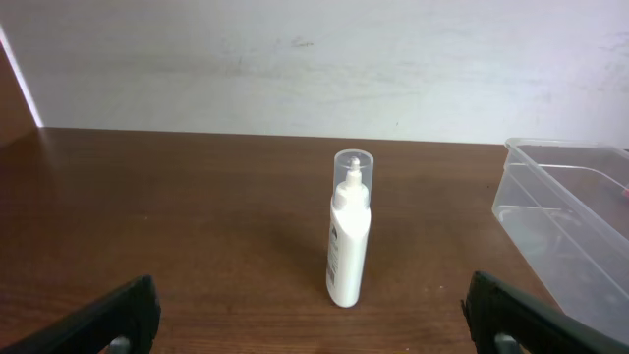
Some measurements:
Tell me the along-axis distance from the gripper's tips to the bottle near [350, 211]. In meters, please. 0.138
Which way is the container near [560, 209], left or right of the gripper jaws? right
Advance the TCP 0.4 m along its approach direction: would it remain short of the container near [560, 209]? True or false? False
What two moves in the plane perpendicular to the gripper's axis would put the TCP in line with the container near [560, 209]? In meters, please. 0.225 to the right, then 0.082 down
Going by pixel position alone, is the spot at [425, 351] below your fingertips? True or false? True
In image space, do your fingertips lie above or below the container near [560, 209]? Below
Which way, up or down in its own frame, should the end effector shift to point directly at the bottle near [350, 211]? down
